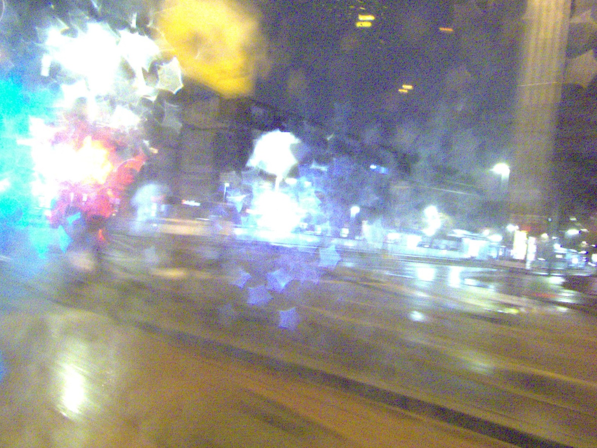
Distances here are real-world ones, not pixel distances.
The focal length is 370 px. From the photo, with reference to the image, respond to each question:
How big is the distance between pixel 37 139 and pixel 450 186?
242ft

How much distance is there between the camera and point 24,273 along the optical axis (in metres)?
6.68

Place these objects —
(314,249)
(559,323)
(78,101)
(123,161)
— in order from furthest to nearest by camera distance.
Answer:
(123,161)
(314,249)
(559,323)
(78,101)

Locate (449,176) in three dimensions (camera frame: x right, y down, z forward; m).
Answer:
(31.77, -9.70, 79.57)

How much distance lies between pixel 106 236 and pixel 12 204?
10.5 ft

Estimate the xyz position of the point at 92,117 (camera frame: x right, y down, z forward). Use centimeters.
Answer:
(-402, -199, 707)

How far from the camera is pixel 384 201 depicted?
70.8 m

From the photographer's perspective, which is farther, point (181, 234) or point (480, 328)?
point (480, 328)

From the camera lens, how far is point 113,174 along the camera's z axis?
38645 mm

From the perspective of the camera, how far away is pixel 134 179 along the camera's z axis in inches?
1626

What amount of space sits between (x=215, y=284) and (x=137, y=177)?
3899 centimetres

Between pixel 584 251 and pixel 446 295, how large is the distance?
20.7 metres

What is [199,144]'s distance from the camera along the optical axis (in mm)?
5591

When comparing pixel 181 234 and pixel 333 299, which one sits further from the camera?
pixel 333 299

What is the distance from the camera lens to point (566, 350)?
5790mm

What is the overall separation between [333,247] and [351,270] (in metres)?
12.3

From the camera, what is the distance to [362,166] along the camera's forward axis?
66.8 m

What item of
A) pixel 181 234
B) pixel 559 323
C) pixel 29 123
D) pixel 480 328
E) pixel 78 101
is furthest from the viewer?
pixel 29 123

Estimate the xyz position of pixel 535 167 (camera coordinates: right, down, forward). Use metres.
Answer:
(4.37, -1.00, 7.02)

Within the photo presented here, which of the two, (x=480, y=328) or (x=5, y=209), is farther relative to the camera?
(x=5, y=209)

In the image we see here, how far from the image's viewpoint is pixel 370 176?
222ft

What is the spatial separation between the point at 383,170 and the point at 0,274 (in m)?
67.1

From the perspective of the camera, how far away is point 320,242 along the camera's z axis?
27.0 m
